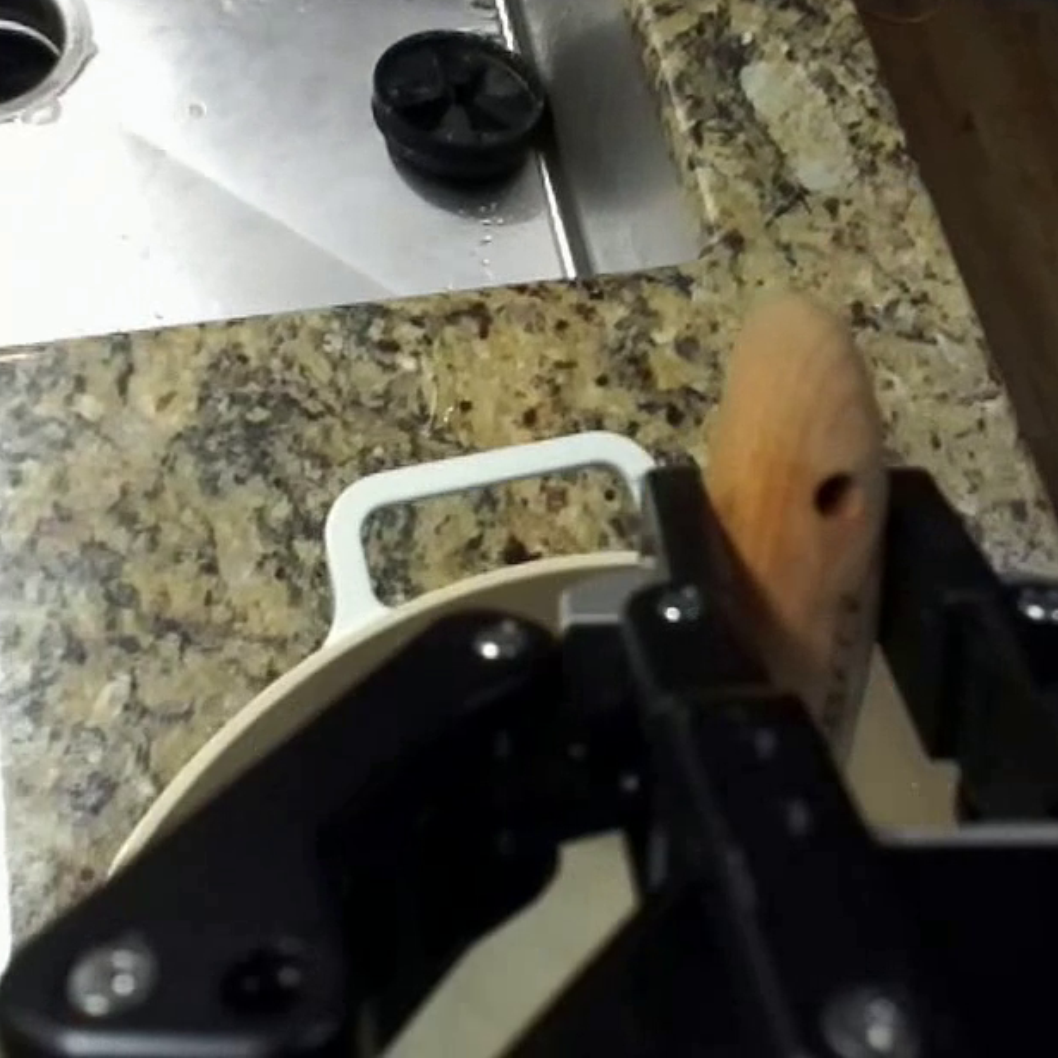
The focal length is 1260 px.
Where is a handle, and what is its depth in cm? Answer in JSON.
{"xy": [597, 449], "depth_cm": 30.7}
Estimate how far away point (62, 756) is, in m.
0.346
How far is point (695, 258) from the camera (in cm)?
46.8
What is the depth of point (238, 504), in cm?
38.1
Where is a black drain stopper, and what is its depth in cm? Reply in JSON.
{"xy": [460, 97], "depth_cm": 62.1}
